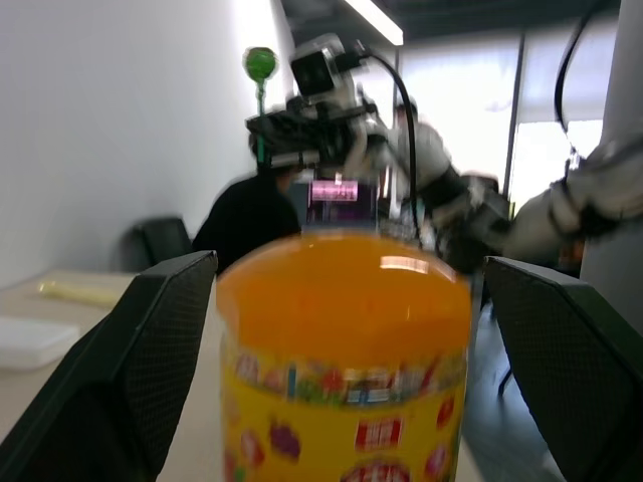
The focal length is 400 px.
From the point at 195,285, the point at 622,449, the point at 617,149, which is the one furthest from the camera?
the point at 617,149

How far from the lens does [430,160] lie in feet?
1.418

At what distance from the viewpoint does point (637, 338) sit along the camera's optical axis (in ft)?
0.203

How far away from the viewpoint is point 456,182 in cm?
45.5

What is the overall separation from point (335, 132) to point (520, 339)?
0.331 metres

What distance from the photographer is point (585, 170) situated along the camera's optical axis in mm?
382

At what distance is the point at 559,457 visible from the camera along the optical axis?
7.1 cm

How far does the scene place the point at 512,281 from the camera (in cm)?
9.0

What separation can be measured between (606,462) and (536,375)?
18mm

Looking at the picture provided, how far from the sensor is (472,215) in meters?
0.459

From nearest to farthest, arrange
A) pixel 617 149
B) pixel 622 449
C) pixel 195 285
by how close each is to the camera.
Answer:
1. pixel 622 449
2. pixel 195 285
3. pixel 617 149

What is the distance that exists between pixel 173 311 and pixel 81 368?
0.060 feet

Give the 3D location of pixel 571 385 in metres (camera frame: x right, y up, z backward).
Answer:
(0.043, -0.025, -0.067)

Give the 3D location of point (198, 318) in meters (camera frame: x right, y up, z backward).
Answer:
(-0.028, -0.017, -0.088)

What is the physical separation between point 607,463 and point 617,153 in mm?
392

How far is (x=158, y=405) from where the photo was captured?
6.7 centimetres

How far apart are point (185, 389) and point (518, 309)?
72 mm

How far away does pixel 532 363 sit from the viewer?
79 millimetres

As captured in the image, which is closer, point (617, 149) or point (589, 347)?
point (589, 347)

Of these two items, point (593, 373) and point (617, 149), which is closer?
point (593, 373)

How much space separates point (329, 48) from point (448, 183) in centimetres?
19.9

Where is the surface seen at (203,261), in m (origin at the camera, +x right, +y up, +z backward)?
(-0.028, -0.005, -0.094)

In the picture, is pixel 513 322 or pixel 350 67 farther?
pixel 350 67
